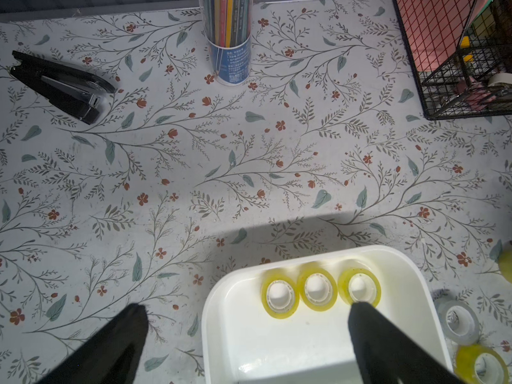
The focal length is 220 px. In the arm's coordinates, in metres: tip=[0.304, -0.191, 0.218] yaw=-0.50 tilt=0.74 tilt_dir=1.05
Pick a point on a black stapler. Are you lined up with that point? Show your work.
Black stapler: at (71, 88)
Going straight down, the gripper lands at: (243, 274)
Error right in the image ≈ -0.265 m
Error up in the image ≈ 0.256 m
Image right, in the arm's axes = (cos(yaw), sin(yaw)) = (cos(-0.50), sin(-0.50)) = (0.878, -0.479)
Image up, in the arm's axes = (-sin(yaw), cos(yaw)) = (0.479, 0.878)
Move = error right × image right + error up × image up = -0.265 × (0.878, -0.479) + 0.256 × (0.479, 0.878) = (-0.110, 0.352) m
Target = tip + move = (0.304, -0.191) + (-0.110, 0.352) = (0.194, 0.161) m
Distance to move = √((-0.110)² + 0.352²) = 0.369 m
Lined up (within 0.02 m)? 0.369 ≥ 0.02, so no
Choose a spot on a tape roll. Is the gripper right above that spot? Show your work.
Tape roll: at (357, 282)
Going straight down, the gripper lands at: (243, 274)
Error right in the image ≈ 0.155 m
Error up in the image ≈ -0.010 m
Image right, in the arm's axes = (cos(yaw), sin(yaw)) = (cos(-0.50), sin(-0.50)) = (0.878, -0.479)
Image up, in the arm's axes = (-sin(yaw), cos(yaw)) = (0.479, 0.878)
Move = error right × image right + error up × image up = 0.155 × (0.878, -0.479) + (-0.010) × (0.479, 0.878) = (0.131, -0.083) m
Target = tip + move = (0.304, -0.191) + (0.131, -0.083) = (0.435, -0.274) m
Distance to move = √(0.131² + (-0.083)²) = 0.155 m
Lined up (within 0.02 m)? 0.155 ≥ 0.02, so no
